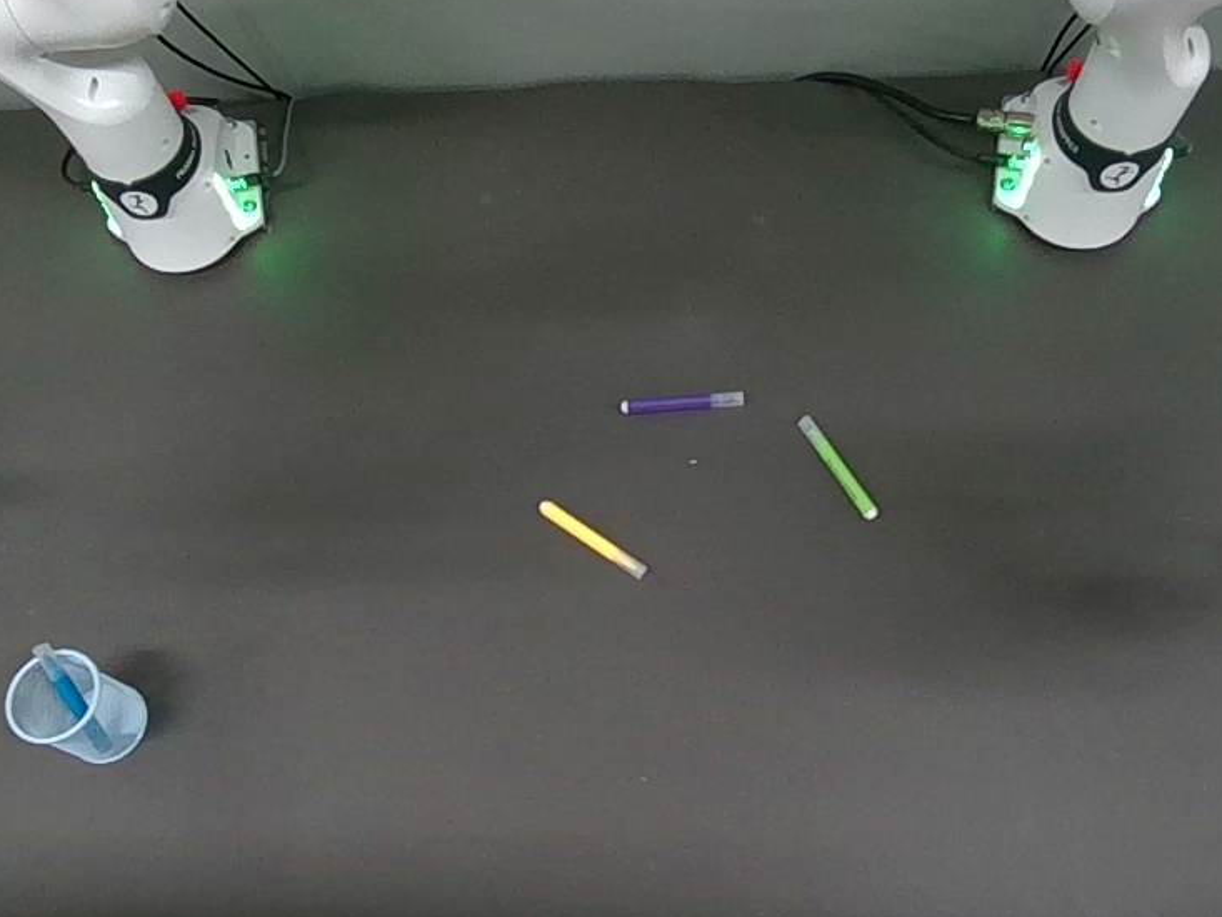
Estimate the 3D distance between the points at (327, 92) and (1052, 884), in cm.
121.3
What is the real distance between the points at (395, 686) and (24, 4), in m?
0.683
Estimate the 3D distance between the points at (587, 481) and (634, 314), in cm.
20.5
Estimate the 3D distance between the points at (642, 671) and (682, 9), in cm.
76.7
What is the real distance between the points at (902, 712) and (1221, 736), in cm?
29.6
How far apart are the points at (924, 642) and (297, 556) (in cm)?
64.6
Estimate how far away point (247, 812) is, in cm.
104.3
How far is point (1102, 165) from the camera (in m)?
1.117
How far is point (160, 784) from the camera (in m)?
1.052
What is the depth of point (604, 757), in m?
1.051
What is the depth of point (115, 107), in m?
1.059
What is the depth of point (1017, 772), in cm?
102.7
